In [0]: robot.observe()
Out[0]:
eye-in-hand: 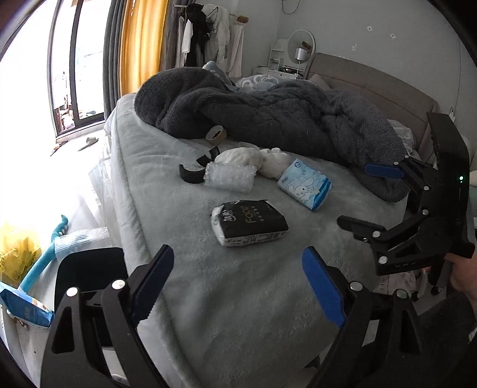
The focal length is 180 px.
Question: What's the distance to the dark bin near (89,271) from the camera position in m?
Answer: 0.311m

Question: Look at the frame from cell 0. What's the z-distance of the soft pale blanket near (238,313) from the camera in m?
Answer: 0.139m

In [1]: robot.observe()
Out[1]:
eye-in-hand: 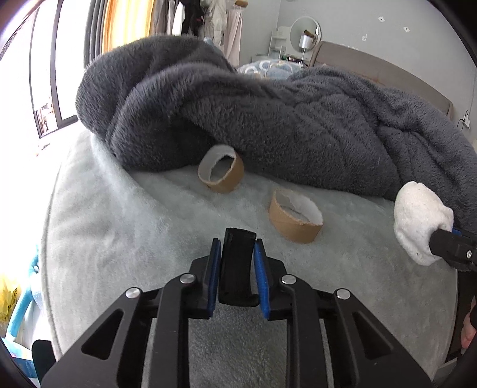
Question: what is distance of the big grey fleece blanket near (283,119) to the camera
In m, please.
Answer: 0.180m

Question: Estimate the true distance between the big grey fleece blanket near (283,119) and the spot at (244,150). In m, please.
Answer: 0.056m

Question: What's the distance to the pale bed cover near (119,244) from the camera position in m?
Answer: 0.116m

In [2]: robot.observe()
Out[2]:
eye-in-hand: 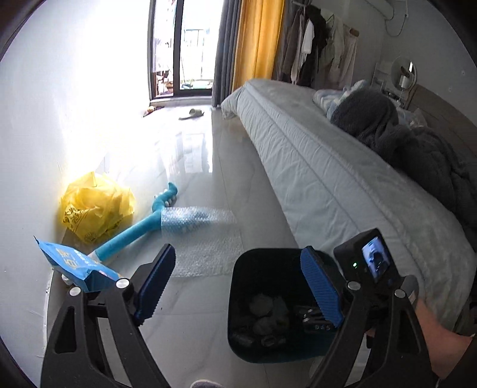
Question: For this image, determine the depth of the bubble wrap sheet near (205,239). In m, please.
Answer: 0.668m

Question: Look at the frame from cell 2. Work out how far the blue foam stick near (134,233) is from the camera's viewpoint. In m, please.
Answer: 0.593m

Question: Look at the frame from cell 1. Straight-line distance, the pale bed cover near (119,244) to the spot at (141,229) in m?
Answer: 0.023m

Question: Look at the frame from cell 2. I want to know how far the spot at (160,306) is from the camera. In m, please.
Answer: 0.470m

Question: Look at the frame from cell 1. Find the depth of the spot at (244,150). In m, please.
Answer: 0.181m

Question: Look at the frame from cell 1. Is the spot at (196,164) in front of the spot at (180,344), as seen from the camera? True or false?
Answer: false

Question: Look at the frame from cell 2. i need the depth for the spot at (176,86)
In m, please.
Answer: 1.798m

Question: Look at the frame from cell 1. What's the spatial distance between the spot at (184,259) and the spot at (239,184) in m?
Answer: 0.110m

